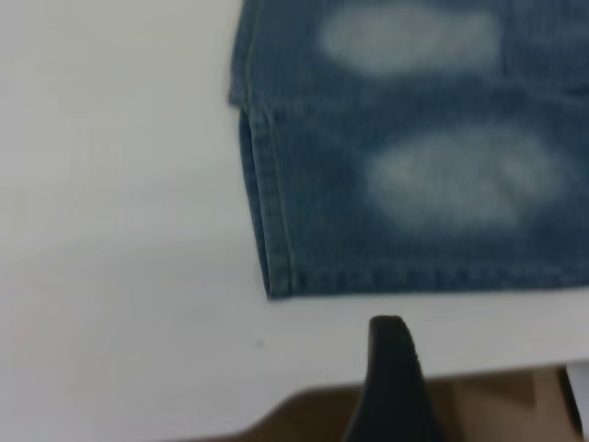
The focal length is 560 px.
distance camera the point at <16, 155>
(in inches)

About 17.9 in.

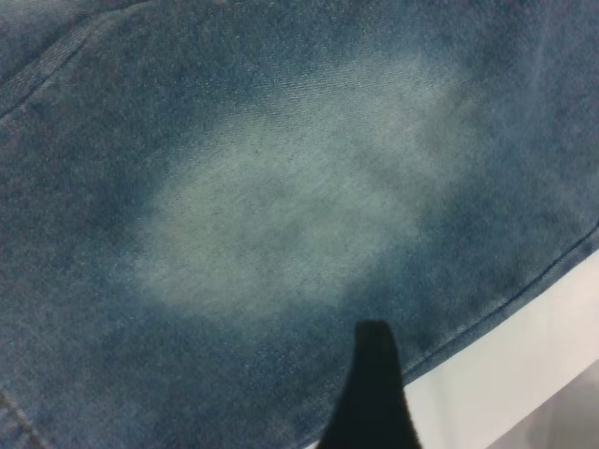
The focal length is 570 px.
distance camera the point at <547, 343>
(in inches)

About 10.6 in.

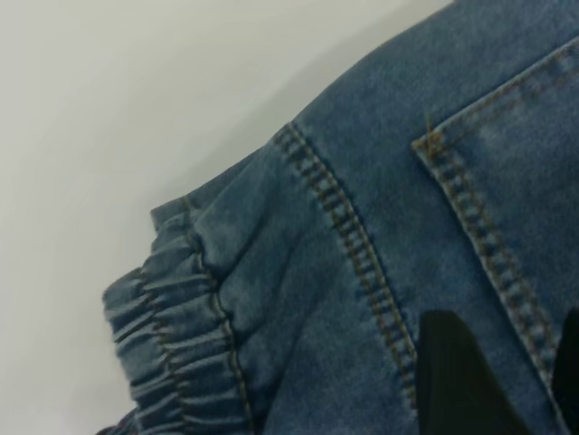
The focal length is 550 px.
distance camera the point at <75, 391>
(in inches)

About 10.1 in.

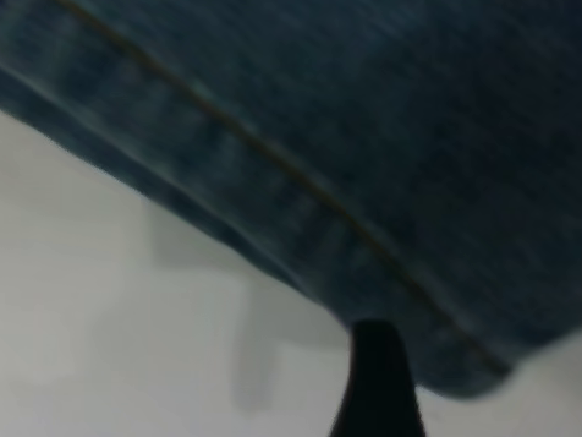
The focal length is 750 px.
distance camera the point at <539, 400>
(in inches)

About 6.2 in.

